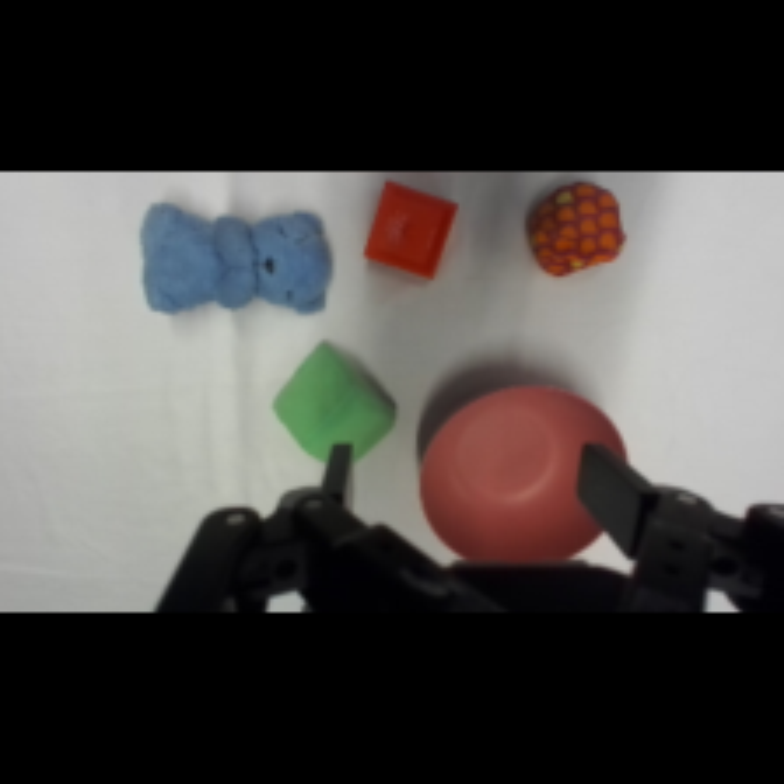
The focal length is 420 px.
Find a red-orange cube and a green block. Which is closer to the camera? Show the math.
Red-orange cube: pixel (411, 229), depth ≈ 31.3 cm
Green block: pixel (334, 397), depth ≈ 36.1 cm
Depths: 31.3 < 36.1
Answer: red-orange cube
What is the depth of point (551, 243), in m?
0.322
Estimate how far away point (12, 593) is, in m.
0.466
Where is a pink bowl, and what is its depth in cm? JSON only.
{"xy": [519, 477], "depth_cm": 41.5}
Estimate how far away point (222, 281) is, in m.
0.320
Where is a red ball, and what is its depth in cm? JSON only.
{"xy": [575, 229], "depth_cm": 31.0}
